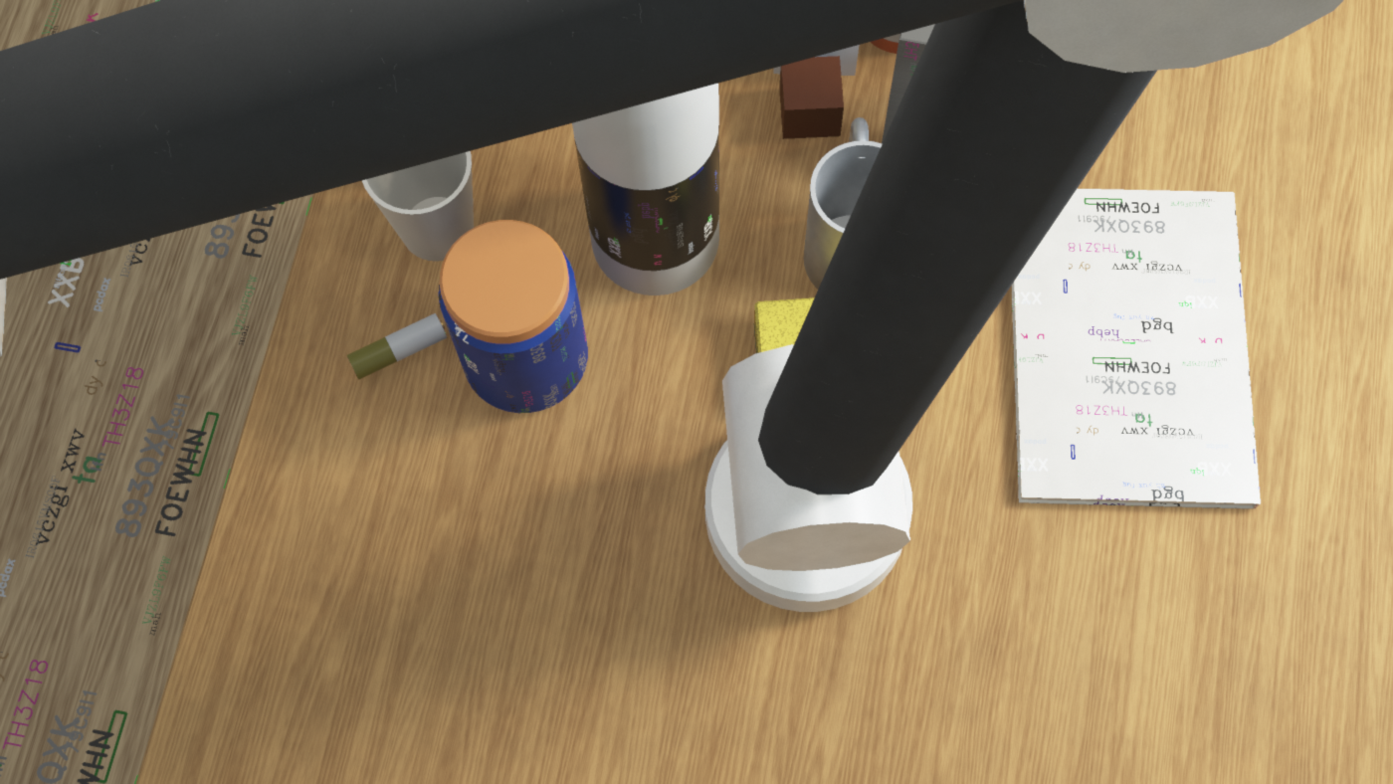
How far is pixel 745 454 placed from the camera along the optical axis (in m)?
1.017

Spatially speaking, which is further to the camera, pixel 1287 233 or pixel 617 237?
pixel 1287 233

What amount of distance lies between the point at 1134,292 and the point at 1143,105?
15.1 cm

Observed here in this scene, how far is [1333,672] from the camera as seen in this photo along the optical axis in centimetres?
110.6

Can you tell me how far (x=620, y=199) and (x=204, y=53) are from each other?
0.523 metres

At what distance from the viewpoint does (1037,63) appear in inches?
22.76

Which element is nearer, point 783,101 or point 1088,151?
point 1088,151

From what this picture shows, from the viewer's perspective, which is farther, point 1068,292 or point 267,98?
point 1068,292

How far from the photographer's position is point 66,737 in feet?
5.697

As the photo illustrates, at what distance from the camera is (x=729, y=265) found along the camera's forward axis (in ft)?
3.974

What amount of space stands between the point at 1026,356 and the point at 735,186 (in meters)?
0.233

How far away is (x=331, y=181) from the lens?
1.945 ft

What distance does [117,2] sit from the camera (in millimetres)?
2035

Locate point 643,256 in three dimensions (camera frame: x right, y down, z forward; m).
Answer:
(-0.034, -0.088, 1.146)

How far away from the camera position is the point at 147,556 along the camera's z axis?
5.907 feet

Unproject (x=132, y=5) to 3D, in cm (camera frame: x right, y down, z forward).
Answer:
(-64.5, -44.2, 203.3)

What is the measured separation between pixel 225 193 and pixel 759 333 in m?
0.601
